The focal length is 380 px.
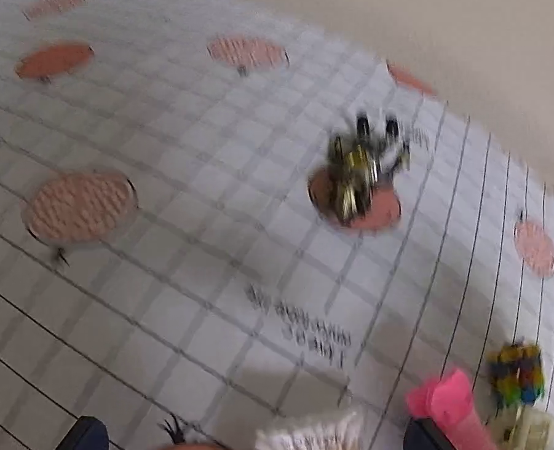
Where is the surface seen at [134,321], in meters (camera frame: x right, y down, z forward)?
(-0.075, 0.049, 0.184)

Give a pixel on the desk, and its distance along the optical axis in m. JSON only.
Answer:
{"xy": [133, 324], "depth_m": 0.183}

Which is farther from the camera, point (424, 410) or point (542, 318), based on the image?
point (542, 318)

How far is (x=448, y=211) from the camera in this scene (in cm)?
28.8

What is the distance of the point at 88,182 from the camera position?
8.76 inches

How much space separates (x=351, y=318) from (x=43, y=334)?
17.6 centimetres

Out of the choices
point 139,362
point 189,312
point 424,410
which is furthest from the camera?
point 189,312

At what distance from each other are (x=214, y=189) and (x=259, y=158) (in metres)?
0.04

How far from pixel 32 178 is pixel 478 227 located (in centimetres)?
34.1

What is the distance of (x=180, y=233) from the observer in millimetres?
218

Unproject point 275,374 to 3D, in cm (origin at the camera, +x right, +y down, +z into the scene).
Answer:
(-0.1, 7.8, 18.7)

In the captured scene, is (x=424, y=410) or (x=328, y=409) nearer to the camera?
(x=424, y=410)

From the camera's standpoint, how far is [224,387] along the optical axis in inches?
6.98

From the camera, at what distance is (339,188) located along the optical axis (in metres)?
0.23

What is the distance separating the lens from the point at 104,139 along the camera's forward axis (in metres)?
0.24

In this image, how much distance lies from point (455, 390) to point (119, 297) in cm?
18.0

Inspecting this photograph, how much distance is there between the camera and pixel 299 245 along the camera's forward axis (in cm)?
23.3

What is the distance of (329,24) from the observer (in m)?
0.41
